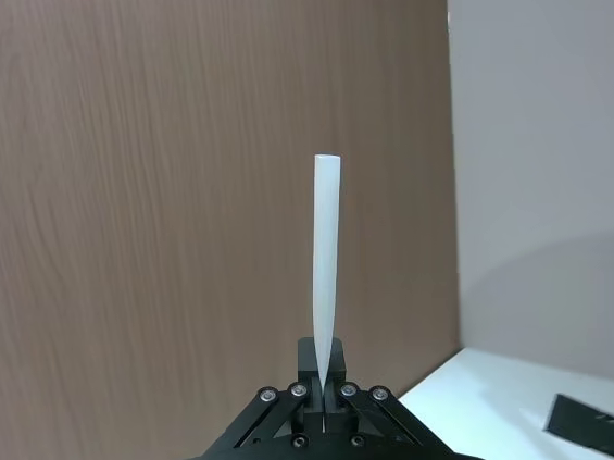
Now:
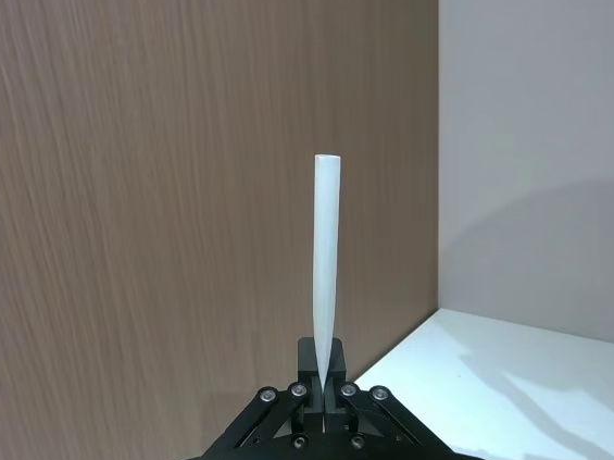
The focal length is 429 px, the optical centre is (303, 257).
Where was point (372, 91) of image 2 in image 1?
[392, 162]
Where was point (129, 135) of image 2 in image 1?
[205, 213]
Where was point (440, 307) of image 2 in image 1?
[464, 346]
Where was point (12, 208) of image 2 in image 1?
[129, 268]
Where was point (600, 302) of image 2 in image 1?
[611, 344]
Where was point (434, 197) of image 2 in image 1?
[454, 246]
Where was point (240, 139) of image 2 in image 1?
[284, 210]
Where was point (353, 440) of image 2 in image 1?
on the gripper
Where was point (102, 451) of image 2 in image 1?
[177, 452]
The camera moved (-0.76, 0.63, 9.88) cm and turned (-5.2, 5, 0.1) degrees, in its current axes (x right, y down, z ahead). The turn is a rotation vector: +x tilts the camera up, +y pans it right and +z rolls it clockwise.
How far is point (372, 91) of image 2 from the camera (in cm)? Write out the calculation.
Same point in image 1: (392, 162)
Lens distortion: small
Corrected for the turn = (392, 162) rotated by (5.2, -5, -0.1) degrees = (355, 122)
Disparity in y = 122 - 91 = 31 px
Pixels from centre = 122 - 257 = -135 px
Depth = (focal length × move down - pixels from centre × move ahead) / disparity = (429 × 0.63 - (-135) × 9.88) / 31 = (270.27 - (-1333.8)) / 31 = 1604.07 / 31 = 51.7 cm
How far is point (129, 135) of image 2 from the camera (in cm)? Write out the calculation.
Same point in image 1: (205, 213)
Lens distortion: small
Corrected for the turn = (205, 213) rotated by (5.2, -5, -0.1) degrees = (163, 172)
Disparity in y = 172 - 135 = 37 px
Pixels from centre = 172 - 257 = -85 px
Depth = (focal length × move down - pixels from centre × move ahead) / disparity = (429 × 0.63 - (-85) × 9.88) / 37 = (270.27 - (-839.8)) / 37 = 1110.07 / 37 = 30.0 cm
